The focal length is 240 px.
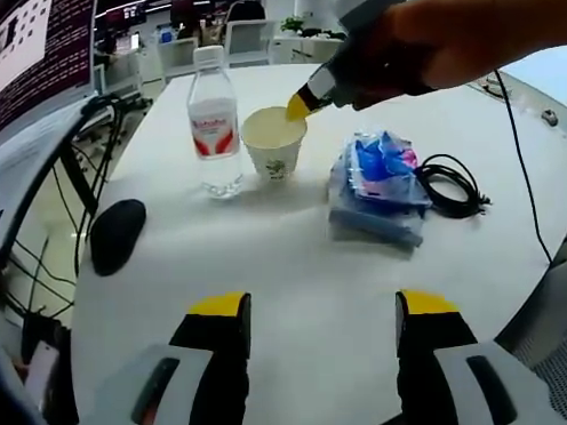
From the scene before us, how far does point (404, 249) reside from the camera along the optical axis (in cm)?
22.8

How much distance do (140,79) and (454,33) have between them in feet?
10.267

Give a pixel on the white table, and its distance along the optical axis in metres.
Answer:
(293, 261), 0.228 metres

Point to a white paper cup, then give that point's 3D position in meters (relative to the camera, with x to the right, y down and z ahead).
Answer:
[274, 143], at (-0.011, -0.079, 0.272)

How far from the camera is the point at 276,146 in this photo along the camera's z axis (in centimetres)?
27.2

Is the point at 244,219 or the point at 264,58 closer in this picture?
the point at 244,219

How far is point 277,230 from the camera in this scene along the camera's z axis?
258mm

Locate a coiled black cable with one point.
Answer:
[454,185]

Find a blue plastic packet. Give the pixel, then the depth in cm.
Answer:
(380, 185), 25.9 cm

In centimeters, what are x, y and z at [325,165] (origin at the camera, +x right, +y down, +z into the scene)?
(6.1, -7.0, 34.6)

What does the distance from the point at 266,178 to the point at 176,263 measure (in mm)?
153

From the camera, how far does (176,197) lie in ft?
0.986

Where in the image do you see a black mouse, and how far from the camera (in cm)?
[118,235], 22.5 cm

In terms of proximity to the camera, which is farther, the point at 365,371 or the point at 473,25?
the point at 365,371

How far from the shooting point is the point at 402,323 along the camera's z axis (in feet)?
0.267

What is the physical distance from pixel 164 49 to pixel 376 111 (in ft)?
7.629

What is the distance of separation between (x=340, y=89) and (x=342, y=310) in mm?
190

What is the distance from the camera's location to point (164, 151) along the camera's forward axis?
394mm

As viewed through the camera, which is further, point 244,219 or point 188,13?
point 188,13

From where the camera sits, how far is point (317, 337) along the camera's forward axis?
172mm

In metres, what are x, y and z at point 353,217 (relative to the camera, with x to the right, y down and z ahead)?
(0.069, 0.006, 0.232)

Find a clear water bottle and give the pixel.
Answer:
(214, 122)

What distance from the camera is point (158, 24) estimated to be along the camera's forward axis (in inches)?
110.90
